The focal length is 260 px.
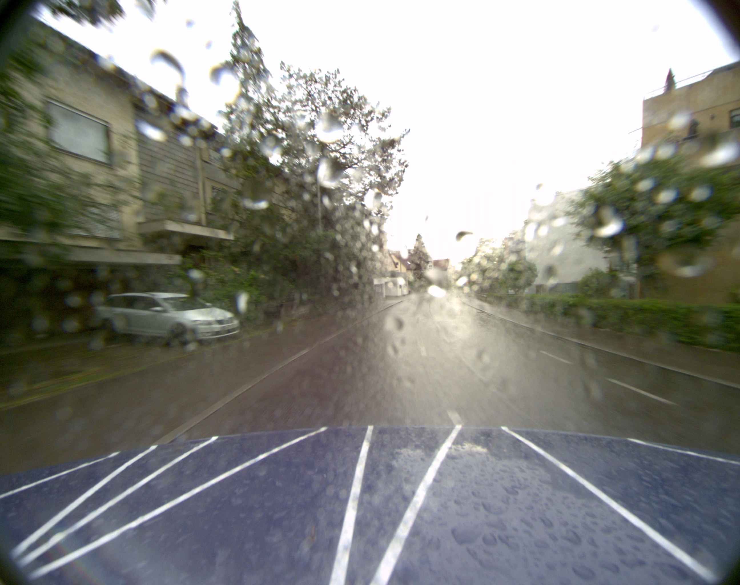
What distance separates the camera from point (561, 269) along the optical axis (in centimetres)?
2464

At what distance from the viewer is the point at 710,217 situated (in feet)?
22.7

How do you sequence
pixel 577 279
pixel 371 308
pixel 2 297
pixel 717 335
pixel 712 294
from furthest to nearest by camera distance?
1. pixel 577 279
2. pixel 371 308
3. pixel 712 294
4. pixel 2 297
5. pixel 717 335

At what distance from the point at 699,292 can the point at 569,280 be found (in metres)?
16.6

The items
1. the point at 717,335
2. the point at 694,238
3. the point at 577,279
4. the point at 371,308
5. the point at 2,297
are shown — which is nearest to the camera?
the point at 717,335

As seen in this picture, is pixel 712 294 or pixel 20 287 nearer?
pixel 20 287

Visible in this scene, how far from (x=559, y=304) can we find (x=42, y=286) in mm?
18703

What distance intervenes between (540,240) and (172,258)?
96.1 feet

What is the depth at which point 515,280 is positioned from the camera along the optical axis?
69.1 feet

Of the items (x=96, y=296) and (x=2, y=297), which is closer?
(x=2, y=297)

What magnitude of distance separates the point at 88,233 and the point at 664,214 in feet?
48.2

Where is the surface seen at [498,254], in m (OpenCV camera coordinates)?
(33.14, -10.70, 67.72)

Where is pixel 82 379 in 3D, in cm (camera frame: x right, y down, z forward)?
(-567, 164, 509)

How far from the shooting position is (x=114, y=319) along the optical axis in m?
7.81

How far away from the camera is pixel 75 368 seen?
19.2 ft

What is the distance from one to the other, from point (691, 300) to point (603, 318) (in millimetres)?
3970

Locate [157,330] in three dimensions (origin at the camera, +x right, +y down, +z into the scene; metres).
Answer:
(-6.14, 0.99, 7.47)

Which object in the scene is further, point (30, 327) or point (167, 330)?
point (30, 327)

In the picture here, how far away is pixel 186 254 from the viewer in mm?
12718

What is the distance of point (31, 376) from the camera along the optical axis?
538 cm

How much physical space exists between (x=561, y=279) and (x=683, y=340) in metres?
21.3

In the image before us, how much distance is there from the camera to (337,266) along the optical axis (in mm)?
15142

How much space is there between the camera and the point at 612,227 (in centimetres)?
821
